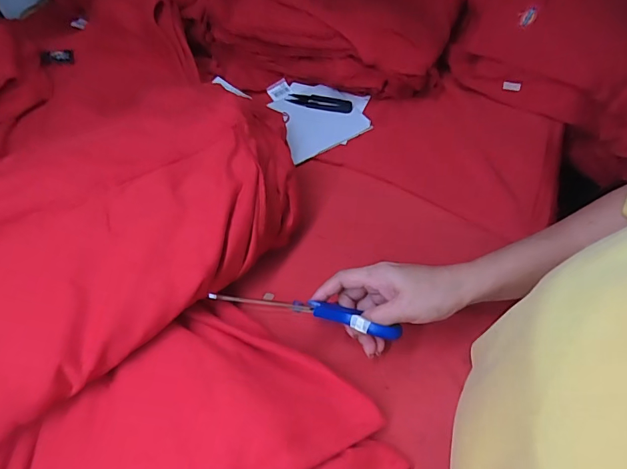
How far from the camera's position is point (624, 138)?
1.895 ft

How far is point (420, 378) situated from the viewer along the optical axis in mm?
399

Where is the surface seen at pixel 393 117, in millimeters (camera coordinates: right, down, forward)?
(110, -159, 592)

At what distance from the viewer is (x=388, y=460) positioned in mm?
349

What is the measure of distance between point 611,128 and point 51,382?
71.4 cm

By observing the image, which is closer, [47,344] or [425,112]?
[47,344]

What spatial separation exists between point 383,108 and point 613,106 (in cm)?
29.9

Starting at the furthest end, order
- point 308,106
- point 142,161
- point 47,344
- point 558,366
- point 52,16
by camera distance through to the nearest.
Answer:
1. point 52,16
2. point 308,106
3. point 142,161
4. point 47,344
5. point 558,366

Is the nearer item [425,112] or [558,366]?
[558,366]

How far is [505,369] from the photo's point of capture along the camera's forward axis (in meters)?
0.278

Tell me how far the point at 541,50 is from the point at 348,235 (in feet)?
1.278

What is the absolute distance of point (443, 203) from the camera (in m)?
0.520

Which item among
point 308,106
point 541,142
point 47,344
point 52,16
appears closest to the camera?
point 47,344

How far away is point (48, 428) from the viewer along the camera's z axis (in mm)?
354

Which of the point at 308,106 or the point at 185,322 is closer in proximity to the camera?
the point at 185,322

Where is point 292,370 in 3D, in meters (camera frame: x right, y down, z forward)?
(-0.020, 0.129, 0.384)

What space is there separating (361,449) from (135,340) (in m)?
0.223

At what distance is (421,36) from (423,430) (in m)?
0.501

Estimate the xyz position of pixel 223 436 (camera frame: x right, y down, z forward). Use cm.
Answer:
(-7.6, 17.3, 34.1)

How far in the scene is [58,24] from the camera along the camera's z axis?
803 millimetres

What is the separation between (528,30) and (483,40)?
58 millimetres

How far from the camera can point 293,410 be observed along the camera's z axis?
1.180 feet

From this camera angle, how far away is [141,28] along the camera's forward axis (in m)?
0.609
